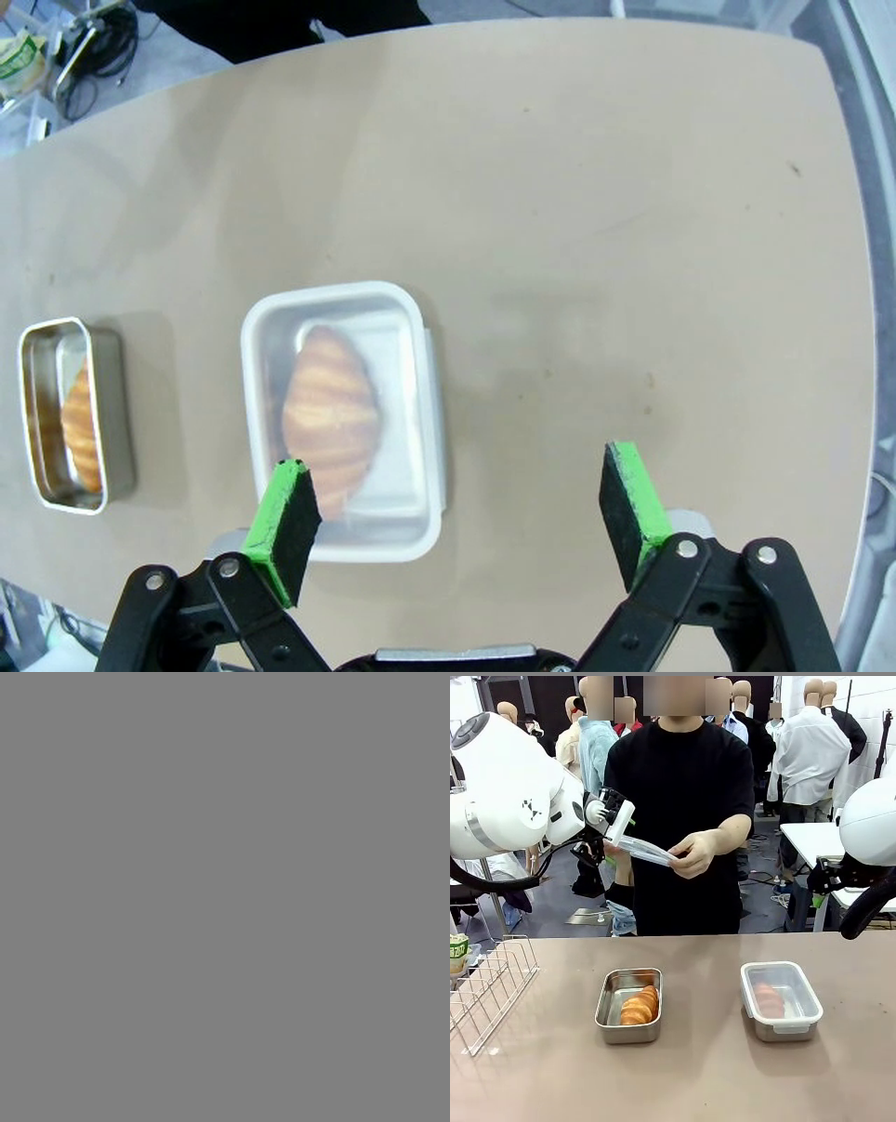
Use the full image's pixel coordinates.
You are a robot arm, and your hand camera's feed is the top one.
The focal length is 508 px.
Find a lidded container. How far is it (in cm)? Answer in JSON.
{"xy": [345, 421], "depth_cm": 36.0}
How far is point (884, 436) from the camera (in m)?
0.894
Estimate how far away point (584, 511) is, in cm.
37.0
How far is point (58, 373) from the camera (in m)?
0.432
